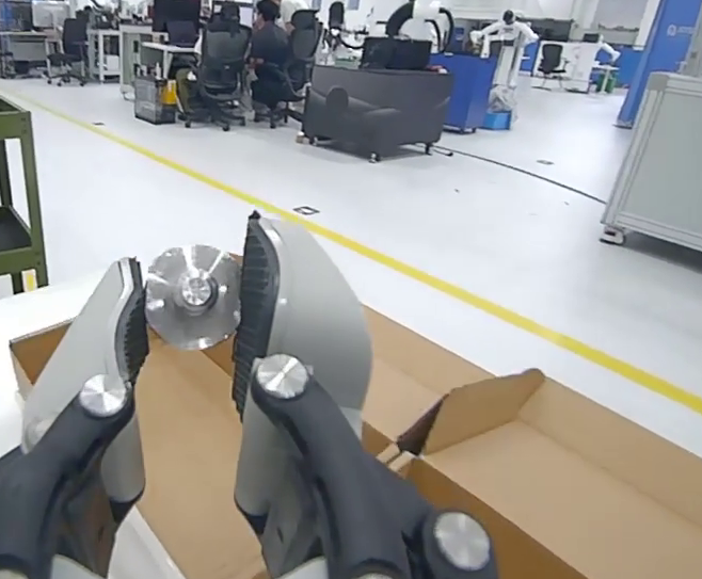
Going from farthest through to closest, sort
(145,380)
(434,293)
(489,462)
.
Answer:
(434,293), (145,380), (489,462)

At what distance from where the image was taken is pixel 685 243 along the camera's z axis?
2.477m

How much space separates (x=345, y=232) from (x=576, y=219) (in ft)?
4.305

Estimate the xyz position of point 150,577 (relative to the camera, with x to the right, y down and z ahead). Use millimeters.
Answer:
(-119, 176, 296)

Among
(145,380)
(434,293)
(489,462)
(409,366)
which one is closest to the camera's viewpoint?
(489,462)

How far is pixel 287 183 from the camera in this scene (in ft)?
9.871

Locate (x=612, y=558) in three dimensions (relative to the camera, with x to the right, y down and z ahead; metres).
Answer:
(0.176, 0.183, 0.399)

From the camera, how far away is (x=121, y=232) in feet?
6.986

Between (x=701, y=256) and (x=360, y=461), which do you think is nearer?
(x=360, y=461)

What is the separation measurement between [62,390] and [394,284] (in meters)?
1.993

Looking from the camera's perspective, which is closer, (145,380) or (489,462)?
(489,462)

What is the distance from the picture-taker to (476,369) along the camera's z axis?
649 millimetres

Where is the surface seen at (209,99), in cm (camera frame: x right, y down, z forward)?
(-123.2, -169.3, 427.4)

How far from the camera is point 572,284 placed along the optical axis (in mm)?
2287

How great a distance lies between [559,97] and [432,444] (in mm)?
6276

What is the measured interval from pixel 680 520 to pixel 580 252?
2.249 meters

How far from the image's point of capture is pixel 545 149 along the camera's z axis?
4.307m

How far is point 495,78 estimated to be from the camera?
4645mm

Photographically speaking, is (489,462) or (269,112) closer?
(489,462)

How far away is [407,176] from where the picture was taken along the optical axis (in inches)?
131.49

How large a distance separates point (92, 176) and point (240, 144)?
4.232ft

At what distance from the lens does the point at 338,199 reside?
2831 millimetres

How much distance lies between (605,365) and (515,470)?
4.851 feet
